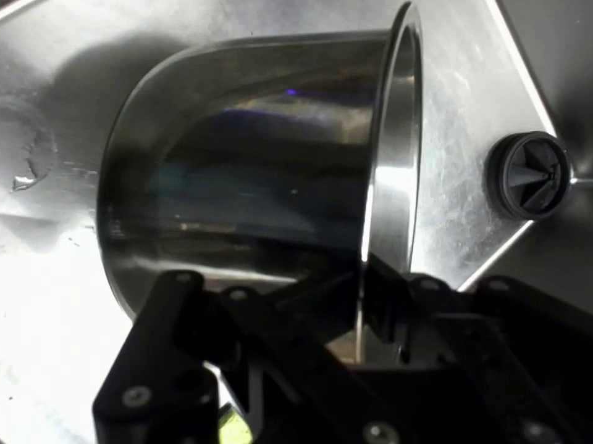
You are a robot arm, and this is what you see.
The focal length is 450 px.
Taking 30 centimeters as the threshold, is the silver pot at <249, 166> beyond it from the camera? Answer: nope
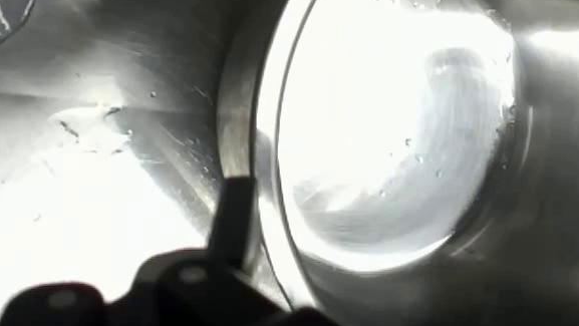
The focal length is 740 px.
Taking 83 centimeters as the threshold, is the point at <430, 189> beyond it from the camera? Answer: nope
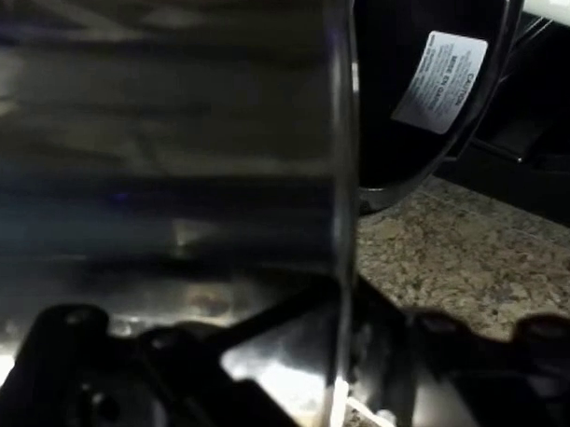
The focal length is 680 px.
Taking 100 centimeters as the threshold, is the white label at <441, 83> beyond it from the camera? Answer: nope
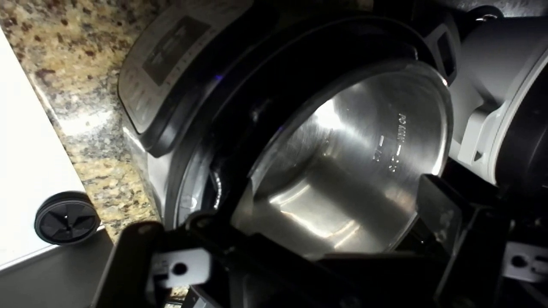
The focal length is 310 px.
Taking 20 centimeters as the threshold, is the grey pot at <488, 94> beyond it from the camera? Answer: yep
